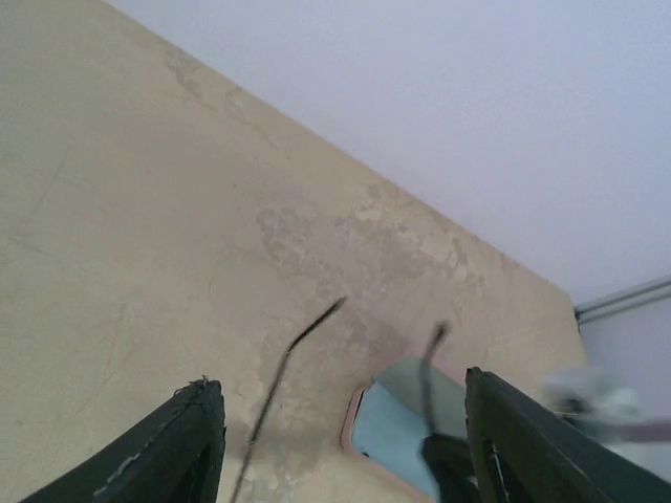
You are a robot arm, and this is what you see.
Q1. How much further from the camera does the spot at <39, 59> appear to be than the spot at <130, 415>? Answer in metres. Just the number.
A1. 0.080

